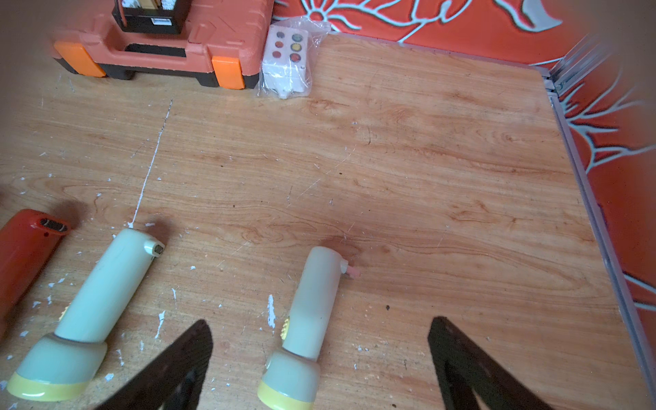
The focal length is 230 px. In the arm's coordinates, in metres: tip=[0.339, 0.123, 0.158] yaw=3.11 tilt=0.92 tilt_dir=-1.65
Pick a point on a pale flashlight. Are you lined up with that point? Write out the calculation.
Pale flashlight: pixel (313, 301)
Going straight down, the gripper lands at: (313, 325)
Error right in the image ≈ -0.001 m
Error up in the image ≈ 0.018 m
Image right, in the arm's axes = (cos(yaw), sin(yaw)) = (cos(3.11), sin(3.11)) = (-1.000, 0.032)
Image up, in the arm's axes = (-sin(yaw), cos(yaw)) = (-0.032, -1.000)
Move = error right × image right + error up × image up = -0.001 × (-1.000, 0.032) + 0.018 × (-0.032, -1.000) = (0.000, -0.018) m
Target = tip + move = (0.339, 0.123) + (0.000, -0.018) = (0.339, 0.105) m
Length of the move = √(0.000² + (-0.018)²) = 0.018 m
Lined up (within 0.02 m)? 0.018 < 0.02, so yes
